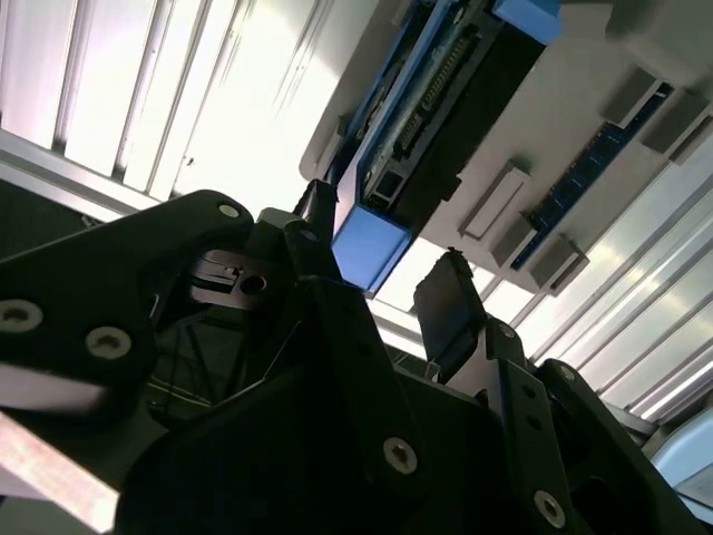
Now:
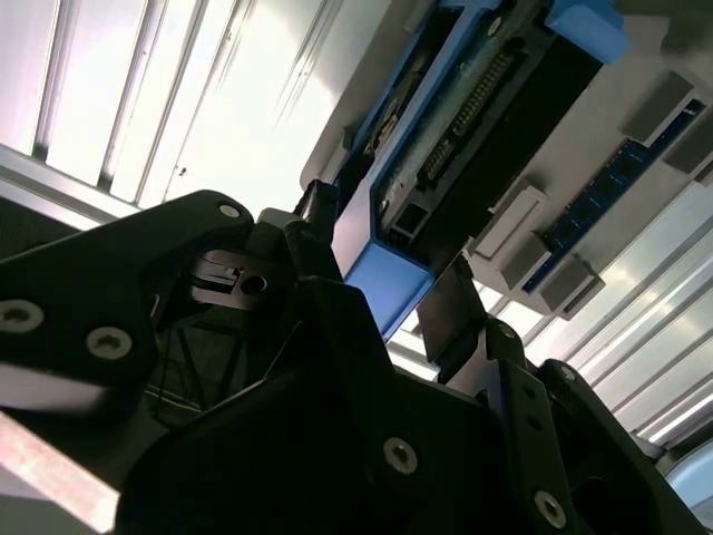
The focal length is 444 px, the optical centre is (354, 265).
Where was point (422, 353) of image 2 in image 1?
[420, 333]
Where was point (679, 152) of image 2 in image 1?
[654, 133]
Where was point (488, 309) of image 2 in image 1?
[481, 288]
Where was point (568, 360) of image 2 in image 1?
[560, 339]
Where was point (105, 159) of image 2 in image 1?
[118, 152]
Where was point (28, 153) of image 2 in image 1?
[48, 147]
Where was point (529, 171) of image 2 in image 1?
[513, 154]
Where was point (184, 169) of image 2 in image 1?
[191, 160]
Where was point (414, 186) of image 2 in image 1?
[391, 156]
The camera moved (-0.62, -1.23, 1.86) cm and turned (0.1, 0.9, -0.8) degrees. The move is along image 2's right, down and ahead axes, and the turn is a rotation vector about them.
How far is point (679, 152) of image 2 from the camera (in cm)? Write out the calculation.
In image 1: (654, 133)
Lens distortion: small
Without the rotation = (654, 133) rotated by (-0.1, -0.9, 0.8) degrees = (646, 139)
Disparity in x = 646 - 679 = -33 px
Pixels from centre = 646 - 354 = 292 px
Depth = (focal length · move right - pixels from centre · move ahead) / disparity = (444 · (-0.62) - 292 · 1.86) / (-33) = (-275.28 - 543.12) / (-33) = -818.4 / (-33) = 24.8 cm
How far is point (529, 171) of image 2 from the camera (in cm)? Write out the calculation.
In image 1: (513, 154)
Lens distortion: small
Without the rotation = (513, 154) rotated by (-0.1, -0.9, 0.8) degrees = (507, 158)
Disparity in x = 507 - 529 = -22 px
Pixels from centre = 507 - 354 = 153 px
Depth = (focal length · move right - pixels from centre · move ahead) / disparity = (444 · (-0.62) - 153 · 1.86) / (-22) = (-275.28 - 284.58) / (-22) = -559.86 / (-22) = 25.4 cm
